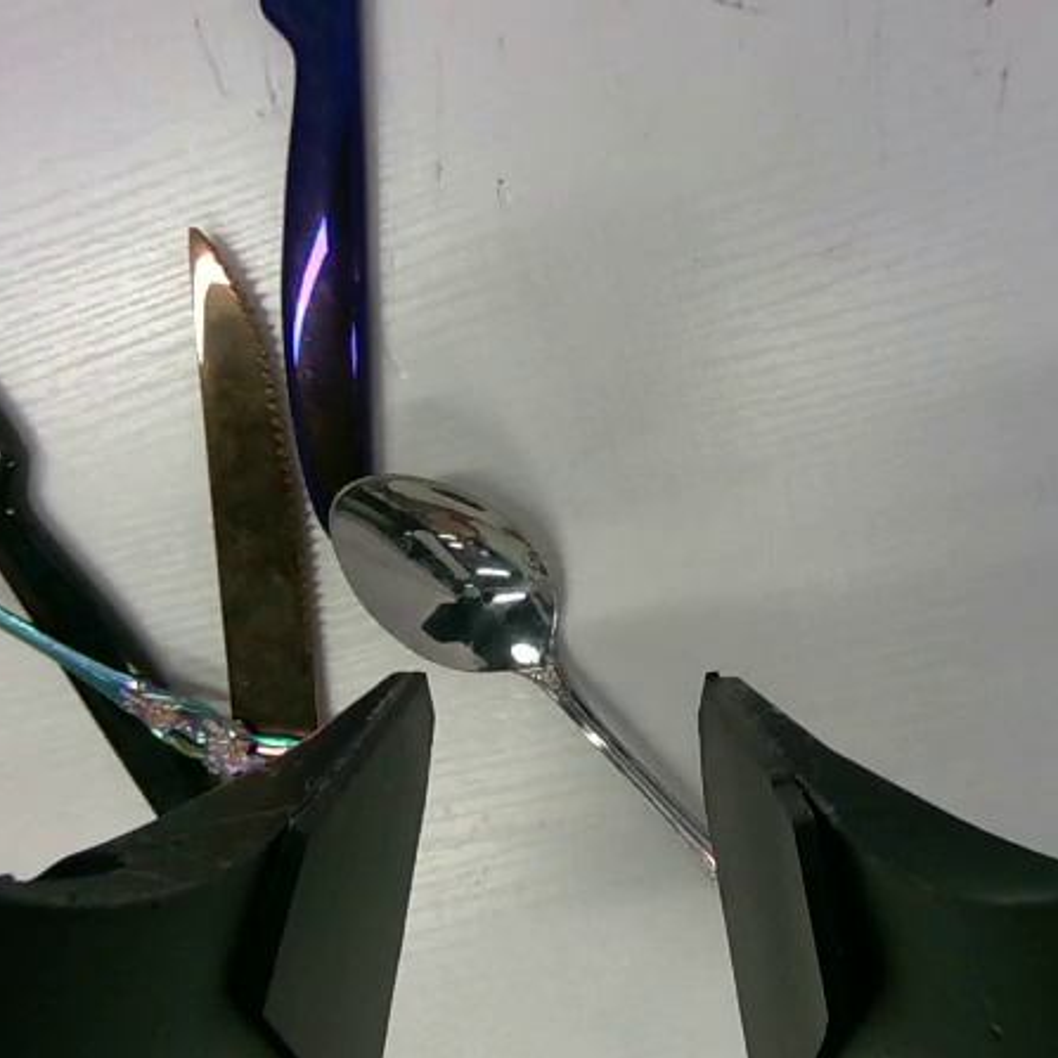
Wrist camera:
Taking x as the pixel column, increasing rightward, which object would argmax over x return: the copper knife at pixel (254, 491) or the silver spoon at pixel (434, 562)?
The silver spoon.
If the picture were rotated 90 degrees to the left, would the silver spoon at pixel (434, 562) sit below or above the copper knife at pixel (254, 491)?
Above.
